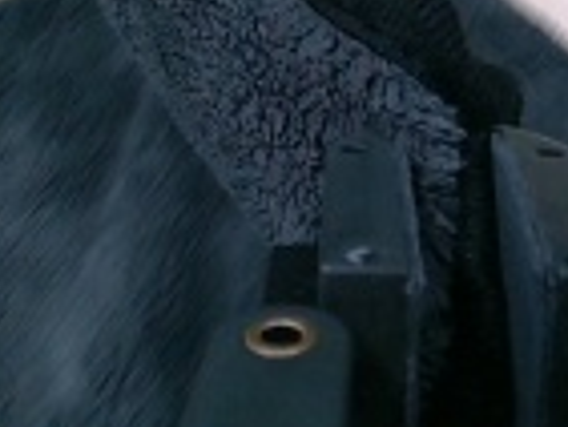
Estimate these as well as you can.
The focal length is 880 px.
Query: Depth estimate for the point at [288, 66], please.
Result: 4.4 inches
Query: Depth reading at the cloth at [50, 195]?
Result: 8.3 inches
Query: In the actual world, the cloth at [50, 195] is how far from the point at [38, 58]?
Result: 1.8 inches
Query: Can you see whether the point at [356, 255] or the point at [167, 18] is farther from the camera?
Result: the point at [167, 18]
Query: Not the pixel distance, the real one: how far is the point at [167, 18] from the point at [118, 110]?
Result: 3.5 inches
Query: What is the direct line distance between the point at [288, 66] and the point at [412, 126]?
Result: 0.9 inches
